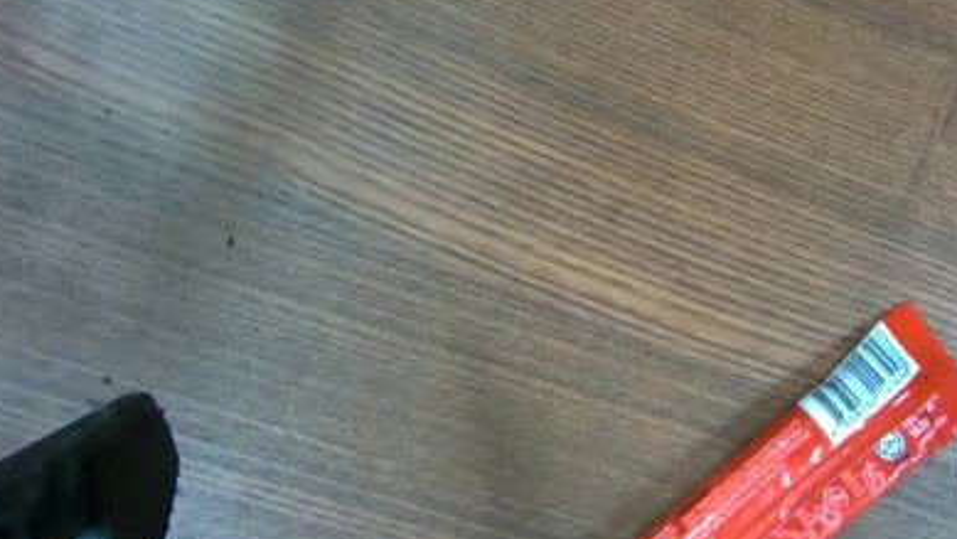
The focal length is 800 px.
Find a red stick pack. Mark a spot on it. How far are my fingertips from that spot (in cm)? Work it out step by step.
Where the fingertips would meet: pixel (569, 437), depth: about 9.5 cm
Red stick pack: pixel (899, 399), depth: about 21.1 cm
Forward = object depth - fingertip depth = 21.1 - 9.5 = 11.6 cm
Right of the fingertips: about 8.6 cm
Down from the fingertips: about 3.1 cm
Straight-line distance = sqrt(forward^2 + right^2 + down^2) = sqrt(11.6^2 + 8.6^2 + 3.1^2) = 14.8 cm
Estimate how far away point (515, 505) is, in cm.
20.7
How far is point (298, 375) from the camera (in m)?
0.203
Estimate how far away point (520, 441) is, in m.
0.208
